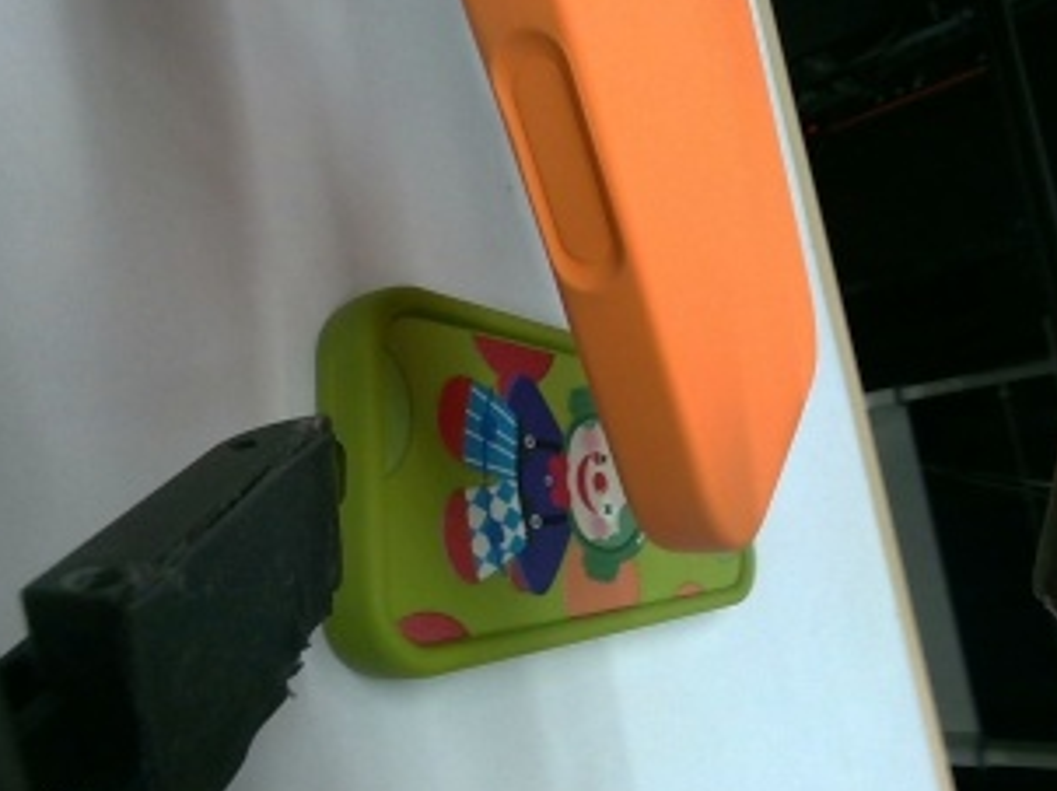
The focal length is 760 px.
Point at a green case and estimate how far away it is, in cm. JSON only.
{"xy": [502, 558], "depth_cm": 15.8}
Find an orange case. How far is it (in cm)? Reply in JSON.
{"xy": [621, 50], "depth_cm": 7.5}
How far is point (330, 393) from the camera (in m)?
0.138
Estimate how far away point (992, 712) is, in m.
1.479
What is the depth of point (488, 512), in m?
0.156
